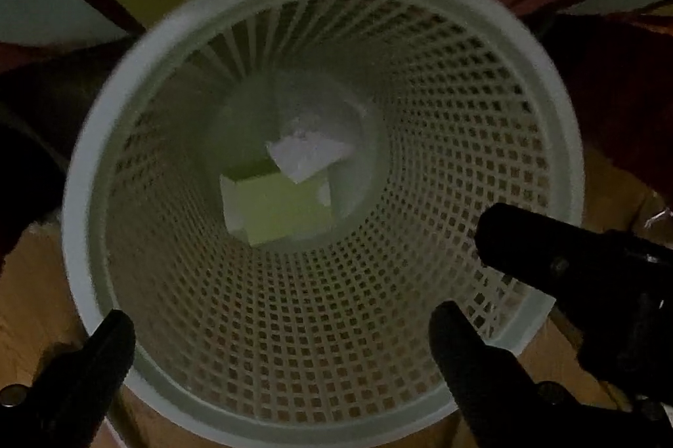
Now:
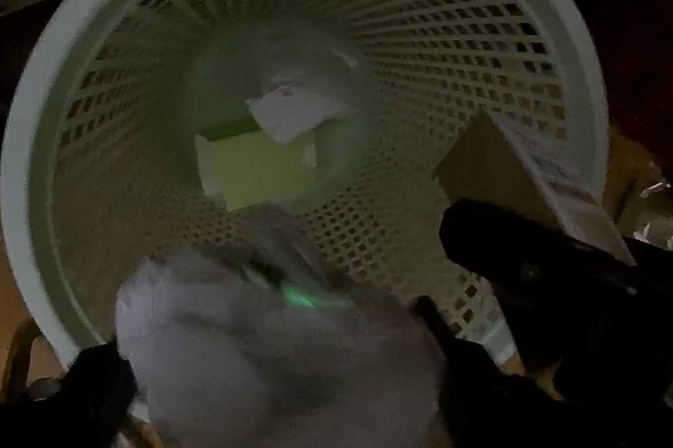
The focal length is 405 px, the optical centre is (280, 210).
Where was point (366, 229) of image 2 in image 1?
[376, 262]
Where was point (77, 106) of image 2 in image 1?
[130, 142]
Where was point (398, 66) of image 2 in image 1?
[404, 112]
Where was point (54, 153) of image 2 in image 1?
[111, 180]
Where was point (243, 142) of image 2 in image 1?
[264, 182]
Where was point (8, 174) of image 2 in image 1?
[73, 194]
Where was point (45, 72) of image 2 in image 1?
[110, 112]
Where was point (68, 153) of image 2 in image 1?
[120, 181]
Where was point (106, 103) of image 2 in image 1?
[150, 142]
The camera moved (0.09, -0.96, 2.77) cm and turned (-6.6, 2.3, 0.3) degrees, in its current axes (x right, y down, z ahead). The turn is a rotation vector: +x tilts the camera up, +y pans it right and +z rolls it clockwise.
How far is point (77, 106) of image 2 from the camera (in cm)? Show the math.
Same point in image 1: (130, 142)
Lens distortion: too large to triangulate
Depth ≈ 12.1 cm
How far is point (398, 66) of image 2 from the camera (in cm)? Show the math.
Same point in image 1: (404, 112)
Lens distortion: too large to triangulate
Depth ≈ 25.6 cm
